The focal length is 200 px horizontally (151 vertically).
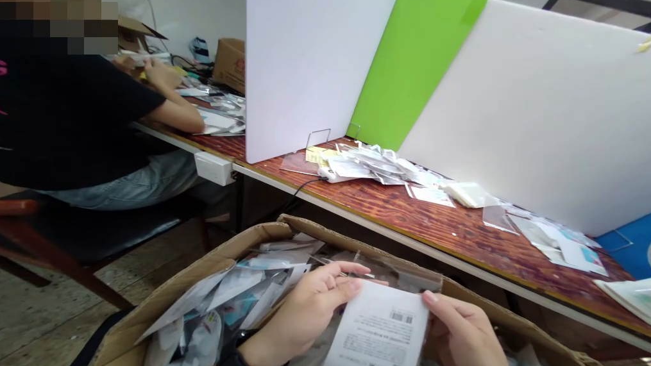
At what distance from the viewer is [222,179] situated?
1.835 feet

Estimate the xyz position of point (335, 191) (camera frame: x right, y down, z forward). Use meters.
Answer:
(0.026, 0.028, 0.510)

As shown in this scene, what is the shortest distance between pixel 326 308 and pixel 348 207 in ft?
1.00

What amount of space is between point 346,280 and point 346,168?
1.331 ft

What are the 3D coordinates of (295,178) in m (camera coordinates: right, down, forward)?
(-0.074, -0.014, 0.524)

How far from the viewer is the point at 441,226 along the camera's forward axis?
46.9 cm

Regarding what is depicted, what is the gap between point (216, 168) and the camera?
0.54m

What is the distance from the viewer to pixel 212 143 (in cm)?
58.4

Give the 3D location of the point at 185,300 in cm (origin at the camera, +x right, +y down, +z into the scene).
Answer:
(-19.0, 21.2, 27.9)

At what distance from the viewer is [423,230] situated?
0.43 m

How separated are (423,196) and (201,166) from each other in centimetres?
63.1

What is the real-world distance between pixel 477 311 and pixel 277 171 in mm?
500

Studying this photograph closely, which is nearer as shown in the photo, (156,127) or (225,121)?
(156,127)

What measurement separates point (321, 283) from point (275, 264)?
0.682 ft

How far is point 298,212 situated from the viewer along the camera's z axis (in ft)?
3.94

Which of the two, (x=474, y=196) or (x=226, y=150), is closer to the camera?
(x=226, y=150)

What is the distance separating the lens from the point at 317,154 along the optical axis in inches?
27.40

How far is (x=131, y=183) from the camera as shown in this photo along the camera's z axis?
23.66 inches

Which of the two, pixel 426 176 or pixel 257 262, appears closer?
pixel 257 262

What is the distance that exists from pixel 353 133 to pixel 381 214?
649 mm

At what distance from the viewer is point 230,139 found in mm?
648
